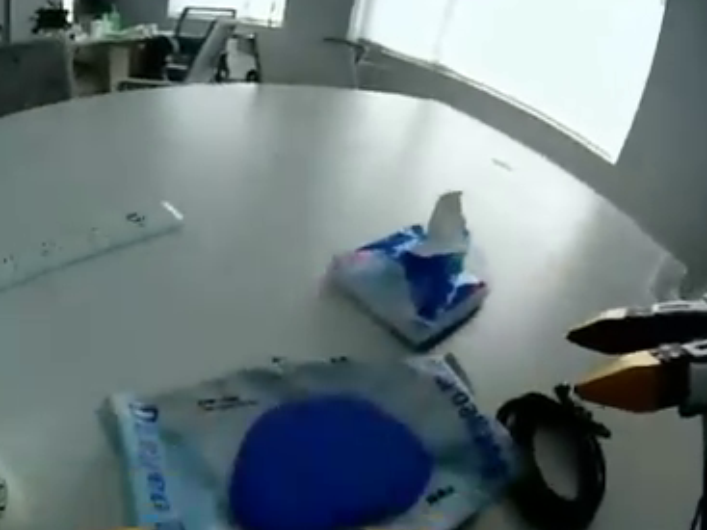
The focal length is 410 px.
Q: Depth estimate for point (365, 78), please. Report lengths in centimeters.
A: 252.9 cm
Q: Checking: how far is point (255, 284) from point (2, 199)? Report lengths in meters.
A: 0.335 m
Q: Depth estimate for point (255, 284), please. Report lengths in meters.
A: 0.301 m
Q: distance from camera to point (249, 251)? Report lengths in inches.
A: 13.1 in
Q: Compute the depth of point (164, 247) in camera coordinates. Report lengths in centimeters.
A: 31.4 cm
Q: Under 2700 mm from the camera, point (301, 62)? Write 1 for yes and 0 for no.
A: 1
